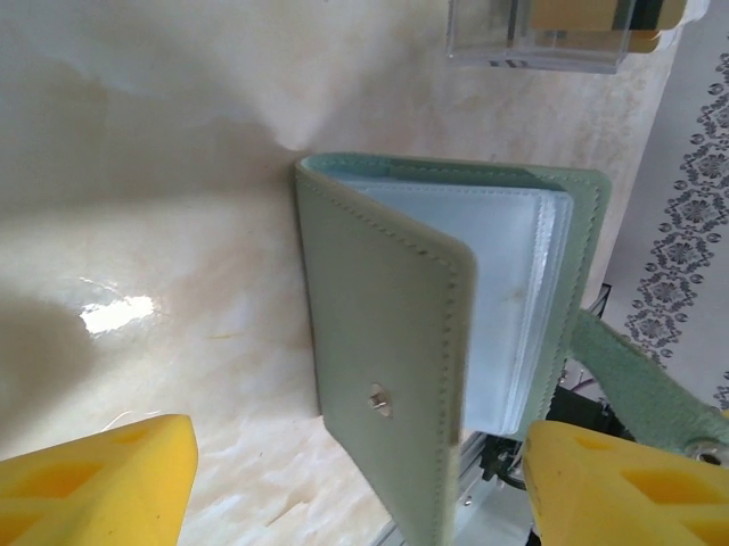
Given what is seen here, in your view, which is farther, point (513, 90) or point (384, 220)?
point (513, 90)

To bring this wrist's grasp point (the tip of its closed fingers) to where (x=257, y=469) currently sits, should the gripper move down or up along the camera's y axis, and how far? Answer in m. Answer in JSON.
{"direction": "down", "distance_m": 0.034}

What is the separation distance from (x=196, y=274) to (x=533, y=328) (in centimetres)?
10.0

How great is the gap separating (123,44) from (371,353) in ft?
0.29

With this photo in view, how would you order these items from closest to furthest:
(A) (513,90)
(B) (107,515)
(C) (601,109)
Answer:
1. (B) (107,515)
2. (A) (513,90)
3. (C) (601,109)

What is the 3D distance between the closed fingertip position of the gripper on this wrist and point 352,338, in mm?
37

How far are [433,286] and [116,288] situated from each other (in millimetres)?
69

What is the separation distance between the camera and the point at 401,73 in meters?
0.15

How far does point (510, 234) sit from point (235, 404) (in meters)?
0.10

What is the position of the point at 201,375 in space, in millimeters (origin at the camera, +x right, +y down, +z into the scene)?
(-44, 28, 125)

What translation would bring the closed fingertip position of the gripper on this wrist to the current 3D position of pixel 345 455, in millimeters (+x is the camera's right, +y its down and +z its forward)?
(-6, 48, 111)

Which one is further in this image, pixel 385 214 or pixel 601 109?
pixel 601 109

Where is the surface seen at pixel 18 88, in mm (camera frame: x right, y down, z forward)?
(-57, -32, 75)

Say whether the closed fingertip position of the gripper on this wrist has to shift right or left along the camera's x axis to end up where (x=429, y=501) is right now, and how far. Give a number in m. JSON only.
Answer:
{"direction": "right", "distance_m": 0.018}

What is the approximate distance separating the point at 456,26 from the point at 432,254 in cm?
12.4

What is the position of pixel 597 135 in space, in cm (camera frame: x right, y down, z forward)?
(19.5, -11.4, 36.0)

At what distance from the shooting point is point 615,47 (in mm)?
118

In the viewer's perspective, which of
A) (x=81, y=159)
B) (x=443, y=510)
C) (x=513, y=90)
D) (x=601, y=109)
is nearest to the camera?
(x=81, y=159)

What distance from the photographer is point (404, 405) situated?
11.0cm

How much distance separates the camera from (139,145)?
3.67 inches

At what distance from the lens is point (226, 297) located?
0.405 feet

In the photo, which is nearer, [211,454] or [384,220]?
[384,220]

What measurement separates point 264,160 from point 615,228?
1.849 feet

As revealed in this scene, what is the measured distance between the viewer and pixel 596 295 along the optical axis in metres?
0.61

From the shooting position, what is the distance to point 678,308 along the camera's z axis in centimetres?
62.8

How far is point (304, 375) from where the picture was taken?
0.533 ft

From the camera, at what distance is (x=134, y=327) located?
0.345 ft
